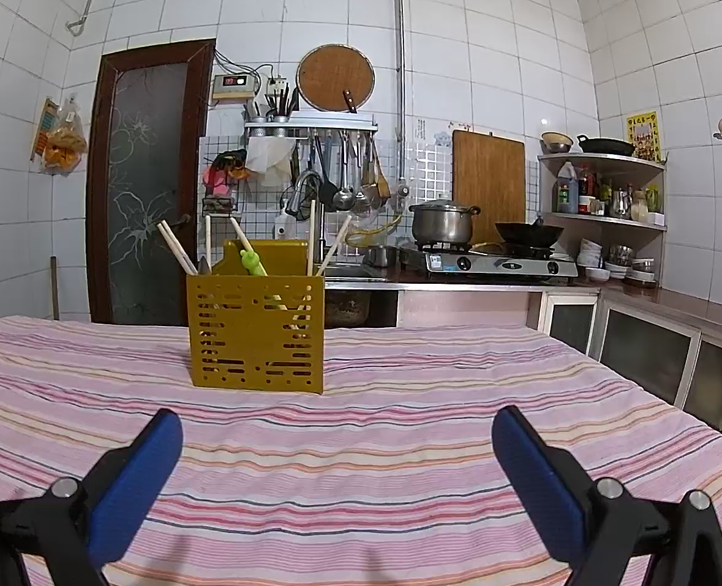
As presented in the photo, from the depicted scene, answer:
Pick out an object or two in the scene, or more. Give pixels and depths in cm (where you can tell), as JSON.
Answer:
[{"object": "chopsticks", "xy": [175, 247]}, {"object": "yellow holder", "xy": [258, 331], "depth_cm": 39.5}, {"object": "worktop", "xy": [395, 484], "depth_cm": 24.9}]

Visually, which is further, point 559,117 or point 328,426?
point 559,117

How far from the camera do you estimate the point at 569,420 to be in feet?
1.057

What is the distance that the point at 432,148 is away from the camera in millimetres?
1755

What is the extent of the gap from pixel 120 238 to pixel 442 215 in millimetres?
1521

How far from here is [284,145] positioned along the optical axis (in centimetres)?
152.1

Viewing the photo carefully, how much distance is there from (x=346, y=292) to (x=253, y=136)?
0.839 meters

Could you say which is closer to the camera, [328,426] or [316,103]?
[328,426]

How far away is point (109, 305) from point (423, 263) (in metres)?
1.563

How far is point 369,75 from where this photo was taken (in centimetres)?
162.1

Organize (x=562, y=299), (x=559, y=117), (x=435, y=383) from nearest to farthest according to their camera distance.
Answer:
(x=435, y=383) → (x=562, y=299) → (x=559, y=117)

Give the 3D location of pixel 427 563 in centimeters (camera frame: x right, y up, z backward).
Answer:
(4.1, -15.4, -17.3)

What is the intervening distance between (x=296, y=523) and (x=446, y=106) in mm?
1942

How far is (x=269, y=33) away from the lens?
151.6 cm

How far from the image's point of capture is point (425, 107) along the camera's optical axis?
171.5cm

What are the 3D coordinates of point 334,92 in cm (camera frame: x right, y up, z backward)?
(-11.2, 95.5, -161.0)

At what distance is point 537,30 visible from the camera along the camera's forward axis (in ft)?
5.678

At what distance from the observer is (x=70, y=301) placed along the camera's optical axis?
1578mm
